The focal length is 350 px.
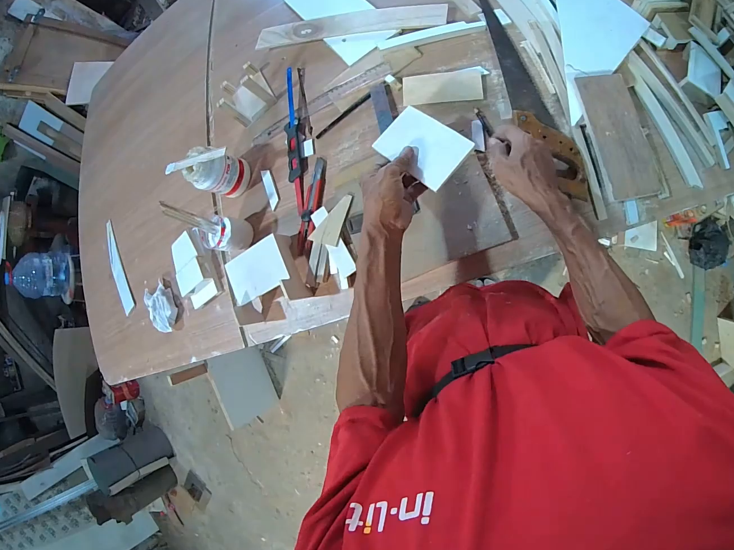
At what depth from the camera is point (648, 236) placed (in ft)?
3.21

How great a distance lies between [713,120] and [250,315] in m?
0.93

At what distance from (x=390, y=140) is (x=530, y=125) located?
0.725ft

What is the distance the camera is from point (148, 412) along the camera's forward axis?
6.475 feet

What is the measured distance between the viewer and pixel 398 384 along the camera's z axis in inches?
15.04

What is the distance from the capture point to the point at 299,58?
2.059 feet

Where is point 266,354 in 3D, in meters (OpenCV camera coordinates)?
(-0.489, 0.369, 1.571)

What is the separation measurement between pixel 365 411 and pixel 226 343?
45.5 cm

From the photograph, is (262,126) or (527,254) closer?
(527,254)

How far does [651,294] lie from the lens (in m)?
1.03

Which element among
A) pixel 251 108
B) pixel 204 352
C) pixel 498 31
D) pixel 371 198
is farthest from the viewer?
pixel 204 352

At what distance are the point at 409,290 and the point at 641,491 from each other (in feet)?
1.48

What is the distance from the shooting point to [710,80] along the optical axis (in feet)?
1.02

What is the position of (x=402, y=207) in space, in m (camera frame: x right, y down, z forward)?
(0.043, -0.083, 0.422)

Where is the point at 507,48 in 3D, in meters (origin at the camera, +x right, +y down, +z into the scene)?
(0.226, -0.405, 0.480)

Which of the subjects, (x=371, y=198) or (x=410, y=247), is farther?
(x=410, y=247)

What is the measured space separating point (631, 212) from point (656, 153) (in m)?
0.13

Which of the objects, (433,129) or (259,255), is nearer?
(433,129)

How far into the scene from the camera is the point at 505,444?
0.20 meters

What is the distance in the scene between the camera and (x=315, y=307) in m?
0.61

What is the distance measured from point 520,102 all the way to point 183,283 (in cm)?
73.2

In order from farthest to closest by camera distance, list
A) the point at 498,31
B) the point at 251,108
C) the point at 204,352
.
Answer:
the point at 204,352
the point at 251,108
the point at 498,31

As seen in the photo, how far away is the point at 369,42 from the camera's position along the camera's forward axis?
55.9 centimetres
